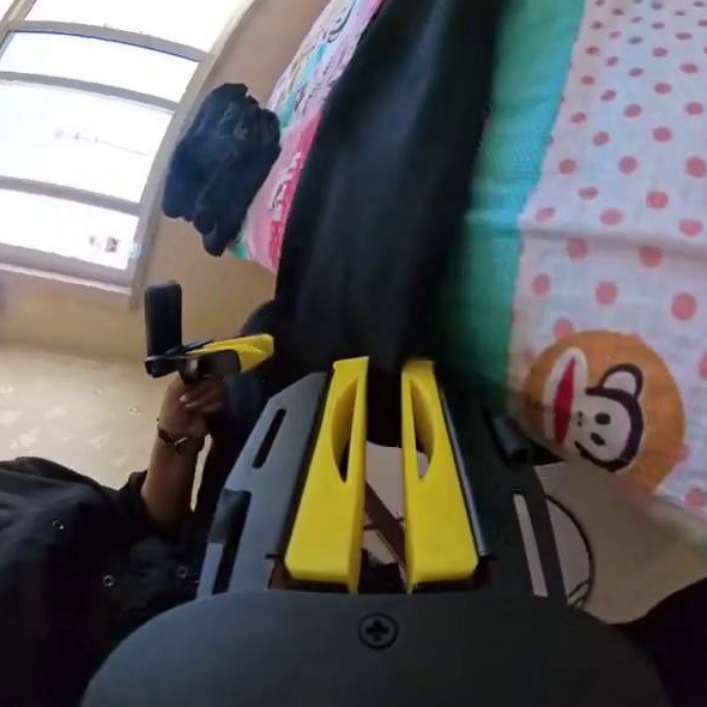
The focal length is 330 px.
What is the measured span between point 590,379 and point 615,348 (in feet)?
0.052

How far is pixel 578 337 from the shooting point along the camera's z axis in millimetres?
107

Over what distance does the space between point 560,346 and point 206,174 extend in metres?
0.758

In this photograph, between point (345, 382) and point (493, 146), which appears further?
point (493, 146)

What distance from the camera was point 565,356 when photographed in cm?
11.3

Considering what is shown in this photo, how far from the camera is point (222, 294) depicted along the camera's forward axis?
1531mm

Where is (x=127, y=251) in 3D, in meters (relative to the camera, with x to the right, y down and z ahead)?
(-1.069, -0.490, 1.352)

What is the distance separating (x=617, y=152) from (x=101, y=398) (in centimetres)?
151.3

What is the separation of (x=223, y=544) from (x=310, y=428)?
38 mm

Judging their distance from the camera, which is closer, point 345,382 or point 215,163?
point 345,382

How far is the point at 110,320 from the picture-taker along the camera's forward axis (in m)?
1.354

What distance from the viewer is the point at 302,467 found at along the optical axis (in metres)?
0.079

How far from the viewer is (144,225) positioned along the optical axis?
4.409 feet

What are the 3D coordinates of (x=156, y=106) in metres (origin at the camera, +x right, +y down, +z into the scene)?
(-0.961, -1.187, 1.205)

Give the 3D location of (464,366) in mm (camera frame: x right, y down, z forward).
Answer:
(57, 6, 167)

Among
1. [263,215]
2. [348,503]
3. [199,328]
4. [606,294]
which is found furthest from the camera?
[199,328]

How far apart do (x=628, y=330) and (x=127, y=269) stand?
1.786 meters

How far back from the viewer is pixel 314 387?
10.6 centimetres

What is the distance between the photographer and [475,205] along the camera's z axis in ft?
0.501

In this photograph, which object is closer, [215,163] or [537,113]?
[537,113]

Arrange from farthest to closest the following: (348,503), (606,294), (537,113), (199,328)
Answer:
(199,328) → (537,113) → (606,294) → (348,503)

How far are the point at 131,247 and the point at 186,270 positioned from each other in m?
0.314

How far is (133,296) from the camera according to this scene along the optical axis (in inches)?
53.49
